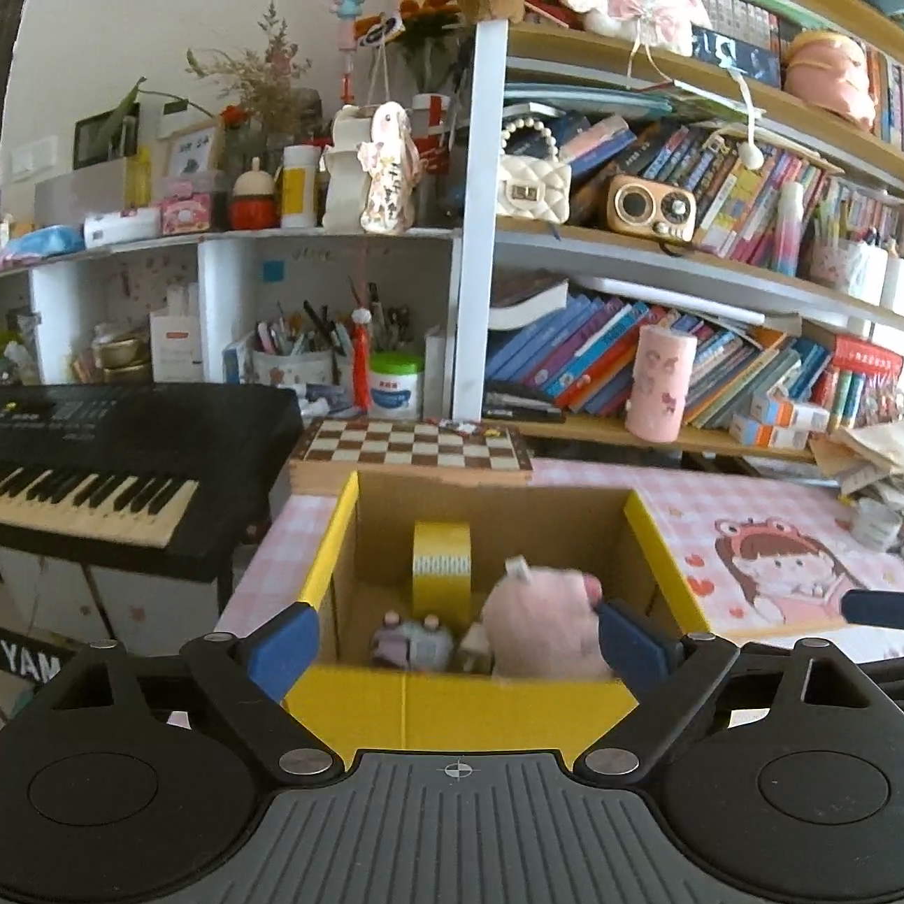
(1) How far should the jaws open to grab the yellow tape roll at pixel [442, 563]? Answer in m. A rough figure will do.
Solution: 0.04 meters
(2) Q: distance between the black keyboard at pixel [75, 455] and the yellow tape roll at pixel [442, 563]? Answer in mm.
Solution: 560 millimeters
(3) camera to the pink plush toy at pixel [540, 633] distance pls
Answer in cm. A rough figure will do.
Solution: 30 centimeters
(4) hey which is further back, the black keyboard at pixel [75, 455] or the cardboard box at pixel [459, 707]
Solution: the black keyboard
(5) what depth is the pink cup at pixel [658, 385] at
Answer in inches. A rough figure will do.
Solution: 27 inches
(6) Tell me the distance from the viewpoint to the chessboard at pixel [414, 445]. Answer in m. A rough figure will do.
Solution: 0.63 meters
